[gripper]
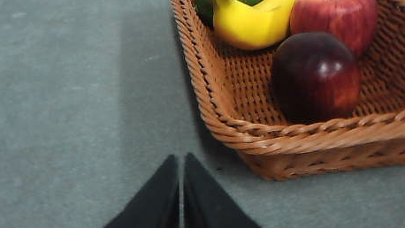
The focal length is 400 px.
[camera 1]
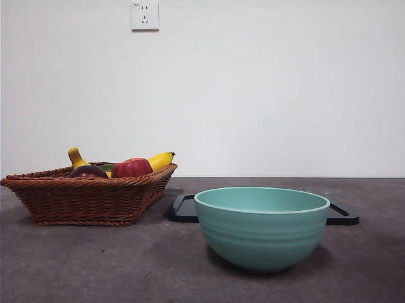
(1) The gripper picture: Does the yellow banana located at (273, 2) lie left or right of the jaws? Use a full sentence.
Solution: Relative to the gripper, the yellow banana located at (273, 2) is on the right.
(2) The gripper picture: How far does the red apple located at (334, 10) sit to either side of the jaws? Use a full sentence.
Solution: I need to move sideways to line up with the red apple located at (334, 10), and the move is 11.9 cm right.
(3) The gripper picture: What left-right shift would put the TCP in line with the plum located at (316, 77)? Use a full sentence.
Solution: The side offset from the fingertips to the plum located at (316, 77) works out to 8.7 cm right.
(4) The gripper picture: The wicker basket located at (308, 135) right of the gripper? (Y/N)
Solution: Y.
